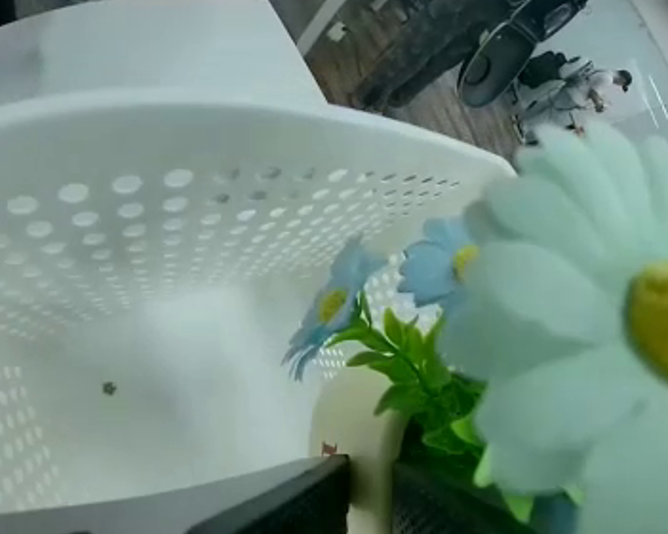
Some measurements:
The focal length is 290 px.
camera depth of the point at (x=531, y=118) = 3.07 metres
the point at (x=510, y=88) / the point at (x=514, y=130) distance = 1.04 metres
the point at (x=510, y=88) z distance from camera = 3.53 metres
lens-to-point at (x=514, y=130) distance = 3.15 metres
the point at (x=518, y=137) depth = 3.15 metres
